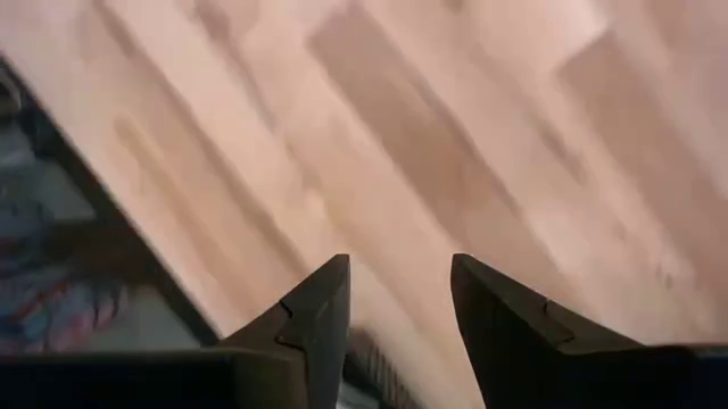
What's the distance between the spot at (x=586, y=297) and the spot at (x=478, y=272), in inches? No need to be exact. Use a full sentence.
The spot at (x=586, y=297) and the spot at (x=478, y=272) sit about 7 inches from each other.

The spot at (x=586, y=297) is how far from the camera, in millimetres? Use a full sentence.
The estimated depth of the spot at (x=586, y=297) from the camera is 232 millimetres.

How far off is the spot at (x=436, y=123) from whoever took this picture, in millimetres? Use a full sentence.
The spot at (x=436, y=123) is at a depth of 228 millimetres.

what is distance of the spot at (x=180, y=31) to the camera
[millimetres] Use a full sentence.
From where the picture was taken, the spot at (x=180, y=31) is about 245 millimetres away.

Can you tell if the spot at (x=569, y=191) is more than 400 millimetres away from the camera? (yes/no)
no

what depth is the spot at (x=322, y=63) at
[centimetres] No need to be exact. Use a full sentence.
The spot at (x=322, y=63) appears at a camera distance of 23 centimetres.

